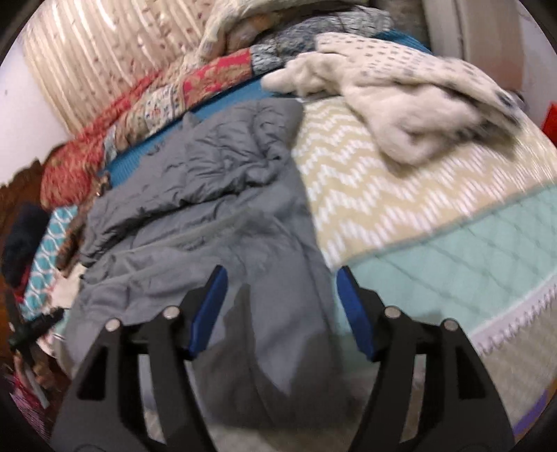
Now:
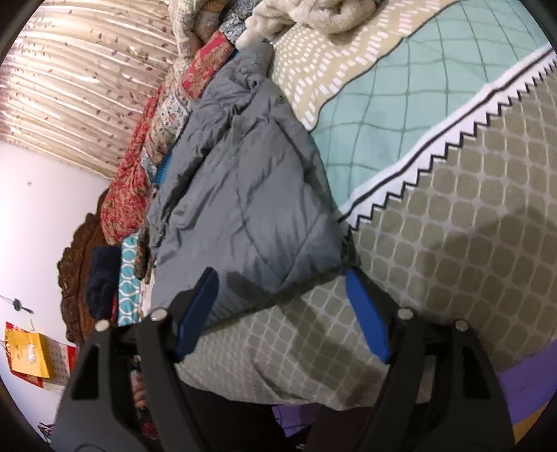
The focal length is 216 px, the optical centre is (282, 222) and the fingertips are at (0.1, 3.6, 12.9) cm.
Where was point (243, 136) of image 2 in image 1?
[252, 234]
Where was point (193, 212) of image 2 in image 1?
[157, 282]
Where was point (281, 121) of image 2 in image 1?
[306, 247]
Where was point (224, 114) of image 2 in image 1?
[221, 168]
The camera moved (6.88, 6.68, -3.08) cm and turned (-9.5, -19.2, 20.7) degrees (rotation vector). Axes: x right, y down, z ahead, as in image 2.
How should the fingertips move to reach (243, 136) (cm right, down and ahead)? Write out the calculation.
Same point in image 1: (252, 234)
Lens distortion: small
With the camera's turn undone = (252, 234) rotated by (9.5, 19.2, -20.7) degrees = (323, 195)
Disparity in x = 323 − 243 = 80 px
Pixels from centre = 323 − 282 = 41 px
Depth = (focal length × move right − pixels from centre × move ahead) / disparity = (216 × 6.88 − 41 × (-3.08)) / 80 = (1486.08 − (-126.28)) / 80 = 1612.36 / 80 = 20.2 cm
Right of the camera ≈ -3.8 cm
Down from the camera ≈ -8.6 cm
Offset = (right, down, depth) − fingertips = (-3.8, -8.6, 20.2) − (0.1, 3.6, 12.9) = (-3.9, -12.2, 7.3) cm
Would the fingertips close on that exact spot? no
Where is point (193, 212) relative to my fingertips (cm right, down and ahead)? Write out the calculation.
Same point in image 1: (157, 282)
Lens distortion: too large to triangulate
Depth ≈ 25.8 cm
Right of the camera ≈ -11.3 cm
Down from the camera ≈ -1.3 cm
Offset = (right, down, depth) − fingertips = (-11.3, -1.3, 25.8) − (0.1, 3.6, 12.9) = (-11.4, -4.9, 12.9) cm
Would the fingertips close on that exact spot? no
